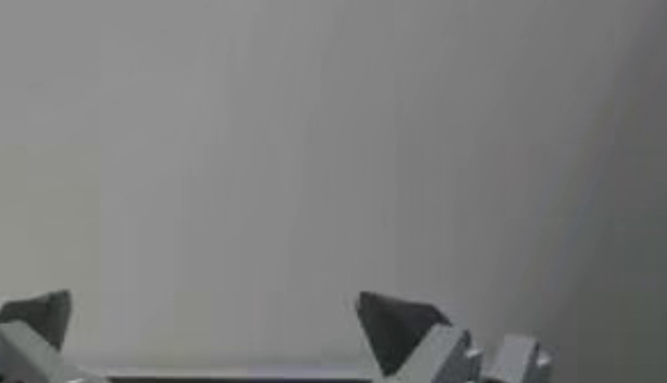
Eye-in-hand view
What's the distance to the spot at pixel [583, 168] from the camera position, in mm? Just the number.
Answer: 700
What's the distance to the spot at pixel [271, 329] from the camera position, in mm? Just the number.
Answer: 666
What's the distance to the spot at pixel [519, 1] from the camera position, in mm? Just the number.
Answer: 666
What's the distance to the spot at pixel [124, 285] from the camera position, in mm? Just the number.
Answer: 635
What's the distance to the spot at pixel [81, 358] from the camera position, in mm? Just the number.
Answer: 636
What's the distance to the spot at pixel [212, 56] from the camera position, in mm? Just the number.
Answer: 620
